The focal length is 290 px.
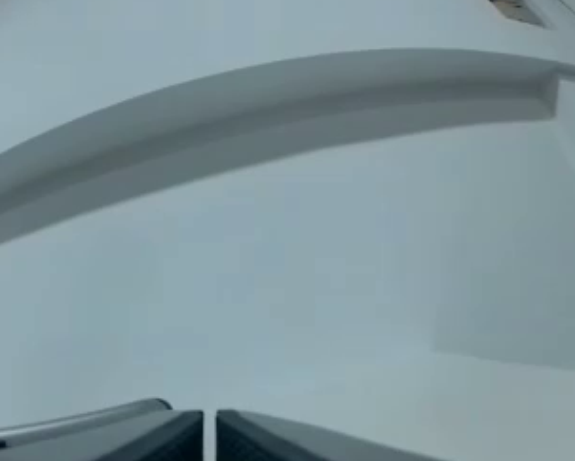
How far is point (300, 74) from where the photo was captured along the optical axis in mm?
693

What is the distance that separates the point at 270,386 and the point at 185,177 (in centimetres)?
53.8

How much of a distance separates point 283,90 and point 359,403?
732 millimetres

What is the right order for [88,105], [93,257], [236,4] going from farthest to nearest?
1. [236,4]
2. [93,257]
3. [88,105]

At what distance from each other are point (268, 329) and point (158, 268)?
0.29 m

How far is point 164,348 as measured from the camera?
56.2 centimetres

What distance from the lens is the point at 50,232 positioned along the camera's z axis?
581mm

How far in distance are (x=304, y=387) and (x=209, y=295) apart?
30.1 cm

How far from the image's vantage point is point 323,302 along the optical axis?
2.155 ft

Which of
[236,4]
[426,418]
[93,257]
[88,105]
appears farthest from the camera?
[236,4]

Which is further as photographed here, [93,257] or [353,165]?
[353,165]

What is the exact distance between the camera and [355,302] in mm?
671

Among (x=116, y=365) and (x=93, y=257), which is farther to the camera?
(x=93, y=257)

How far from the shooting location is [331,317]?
0.65 m

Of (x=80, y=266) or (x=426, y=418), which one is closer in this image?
(x=426, y=418)

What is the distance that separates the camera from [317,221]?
708mm

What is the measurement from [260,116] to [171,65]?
26.7 cm

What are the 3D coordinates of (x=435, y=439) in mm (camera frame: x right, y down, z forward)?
(270, 329, 407)

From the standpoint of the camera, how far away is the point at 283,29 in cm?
66.3

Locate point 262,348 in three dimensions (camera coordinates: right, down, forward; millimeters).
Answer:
(-46, 259, 605)

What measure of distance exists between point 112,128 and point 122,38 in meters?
0.26

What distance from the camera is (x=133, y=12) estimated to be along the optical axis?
638mm

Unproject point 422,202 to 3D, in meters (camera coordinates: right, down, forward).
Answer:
(0.358, -0.078, 0.779)
